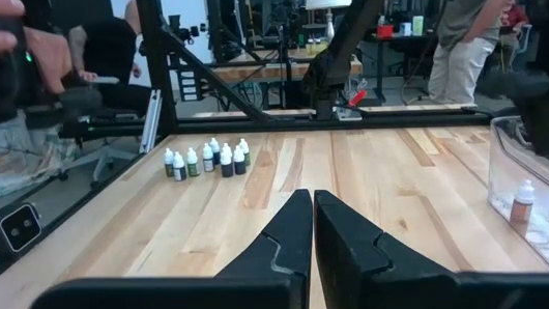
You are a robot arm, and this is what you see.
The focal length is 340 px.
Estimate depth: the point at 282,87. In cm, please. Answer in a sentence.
The point at 282,87 lies at roughly 178.1 centimetres from the camera.
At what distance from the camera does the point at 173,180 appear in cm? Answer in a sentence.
The range from the camera to the point at 173,180 is 56.5 centimetres.
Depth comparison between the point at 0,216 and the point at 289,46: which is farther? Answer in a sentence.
Ranking the point at 0,216 and the point at 289,46 by depth, the farther comes out as the point at 289,46.
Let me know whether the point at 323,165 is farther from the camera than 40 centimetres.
Yes
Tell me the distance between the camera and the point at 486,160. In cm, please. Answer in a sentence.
The scene depth at the point at 486,160 is 55.1 centimetres.
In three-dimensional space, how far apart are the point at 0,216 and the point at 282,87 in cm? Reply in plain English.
Straight-line distance, the point at 0,216 to the point at 282,87: 149.9 centimetres.
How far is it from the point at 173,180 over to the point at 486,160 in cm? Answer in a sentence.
The straight-line distance between the point at 173,180 and the point at 486,160 is 52.4 centimetres.
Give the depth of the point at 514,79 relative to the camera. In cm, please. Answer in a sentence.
The estimated depth of the point at 514,79 from the camera is 29.9 centimetres.
